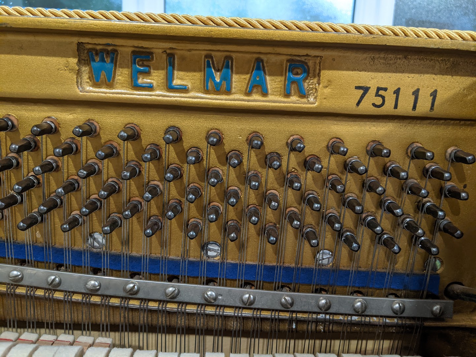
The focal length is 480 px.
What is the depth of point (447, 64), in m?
0.332
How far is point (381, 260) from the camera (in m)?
0.376
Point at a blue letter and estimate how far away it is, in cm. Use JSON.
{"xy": [140, 70], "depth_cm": 33.0}
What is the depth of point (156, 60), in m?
0.330
